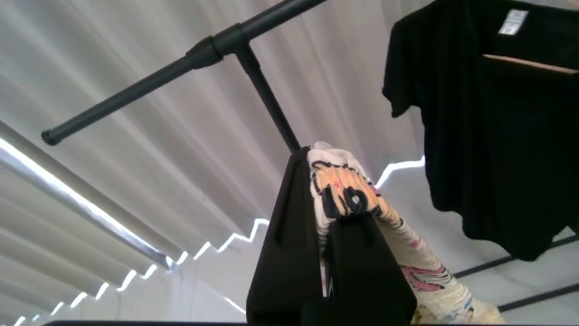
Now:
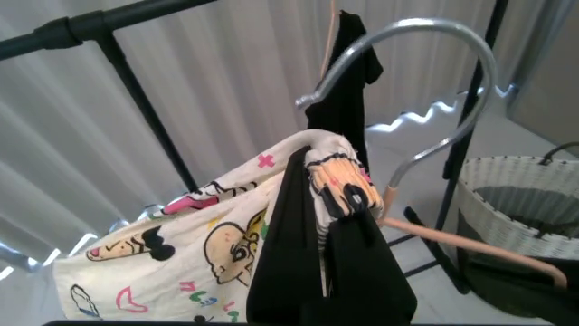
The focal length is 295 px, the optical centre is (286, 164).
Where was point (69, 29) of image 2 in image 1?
[213, 46]
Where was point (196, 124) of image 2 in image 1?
[300, 126]
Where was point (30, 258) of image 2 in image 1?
[167, 257]
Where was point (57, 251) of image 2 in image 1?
[185, 253]
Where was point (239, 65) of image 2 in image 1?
[340, 60]
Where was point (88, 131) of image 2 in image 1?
[205, 144]
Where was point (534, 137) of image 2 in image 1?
out of view
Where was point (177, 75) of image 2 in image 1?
[280, 80]
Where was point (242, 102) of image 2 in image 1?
[345, 98]
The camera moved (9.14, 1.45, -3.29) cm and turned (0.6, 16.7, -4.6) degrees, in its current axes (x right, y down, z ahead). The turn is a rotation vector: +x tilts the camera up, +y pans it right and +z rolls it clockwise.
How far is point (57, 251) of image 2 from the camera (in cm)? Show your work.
In image 1: (185, 253)
Lens distortion: small
With the camera's turn undone = (185, 253) rotated by (-0.6, -16.7, 4.6) degrees = (65, 258)
Shift in x = 65 − 57 = 8 px, too small to triangulate
Depth ≈ 146.6 cm
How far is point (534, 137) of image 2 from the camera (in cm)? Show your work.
In image 1: out of view, so can't triangulate
Depth ≈ 153.5 cm
